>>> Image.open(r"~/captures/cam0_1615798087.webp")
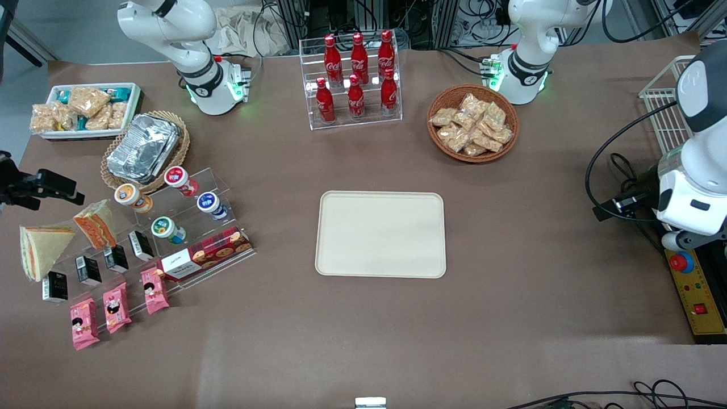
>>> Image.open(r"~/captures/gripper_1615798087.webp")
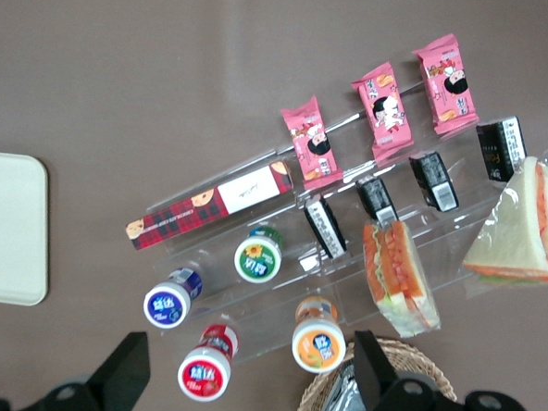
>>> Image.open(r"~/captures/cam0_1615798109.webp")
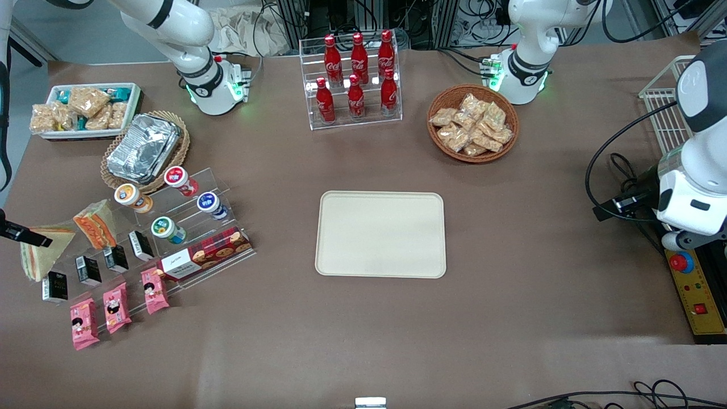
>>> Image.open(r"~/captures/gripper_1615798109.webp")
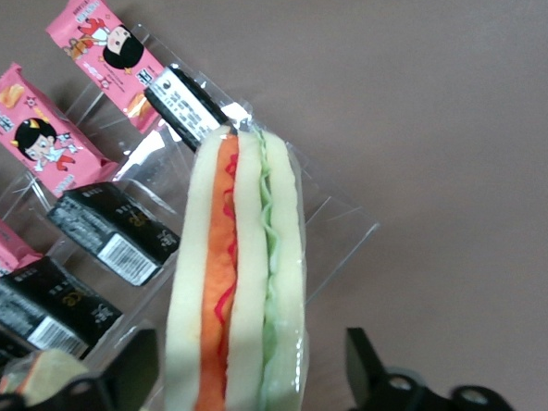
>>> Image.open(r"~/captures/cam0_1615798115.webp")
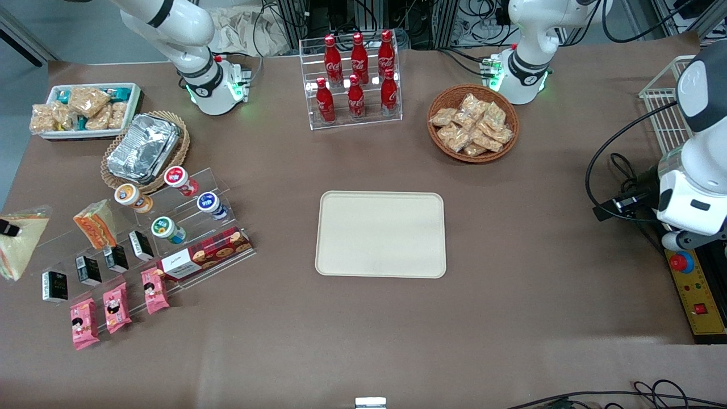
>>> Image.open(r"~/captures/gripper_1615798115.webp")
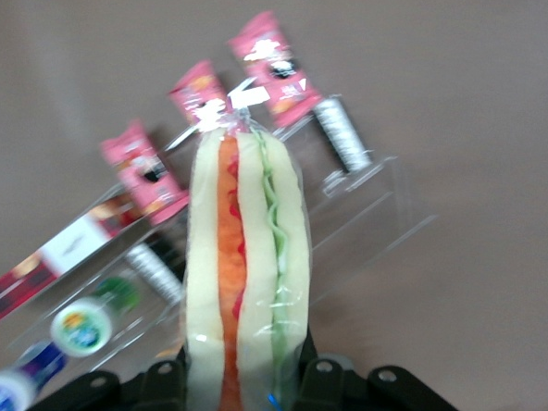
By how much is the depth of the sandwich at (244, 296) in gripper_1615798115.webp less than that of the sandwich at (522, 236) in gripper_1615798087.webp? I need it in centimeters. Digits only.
19.5
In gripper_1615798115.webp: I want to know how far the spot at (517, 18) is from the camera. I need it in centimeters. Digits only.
44.7
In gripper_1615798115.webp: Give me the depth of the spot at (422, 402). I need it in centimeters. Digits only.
8.8
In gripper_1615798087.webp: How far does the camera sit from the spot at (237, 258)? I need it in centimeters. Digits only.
42.3
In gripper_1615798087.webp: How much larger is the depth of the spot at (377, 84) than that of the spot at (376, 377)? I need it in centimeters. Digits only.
38.1
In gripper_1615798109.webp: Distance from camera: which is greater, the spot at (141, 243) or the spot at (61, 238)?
spot at (61, 238)
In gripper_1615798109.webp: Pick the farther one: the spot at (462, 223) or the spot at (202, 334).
spot at (462, 223)
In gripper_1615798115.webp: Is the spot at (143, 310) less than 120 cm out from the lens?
yes
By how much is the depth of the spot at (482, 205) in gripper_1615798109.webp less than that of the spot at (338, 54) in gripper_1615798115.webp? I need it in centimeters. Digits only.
10.2
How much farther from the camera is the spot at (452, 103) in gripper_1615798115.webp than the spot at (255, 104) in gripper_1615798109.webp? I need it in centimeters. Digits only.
11.9
